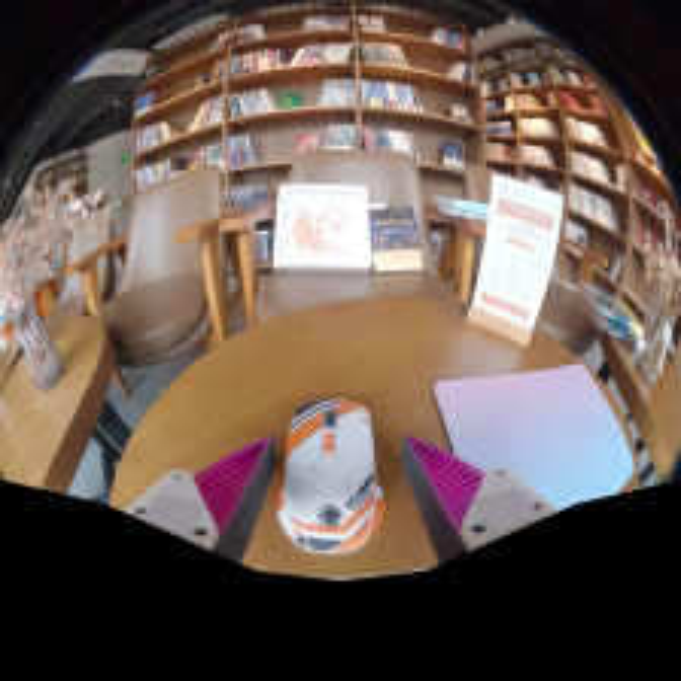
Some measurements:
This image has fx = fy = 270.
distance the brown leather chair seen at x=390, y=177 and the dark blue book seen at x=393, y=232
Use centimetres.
About 21.9 centimeters
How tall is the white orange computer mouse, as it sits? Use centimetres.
About 3.8 centimeters
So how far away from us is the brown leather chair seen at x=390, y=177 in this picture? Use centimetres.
About 76.4 centimeters
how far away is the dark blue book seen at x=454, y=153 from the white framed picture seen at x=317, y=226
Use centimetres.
About 141.4 centimeters
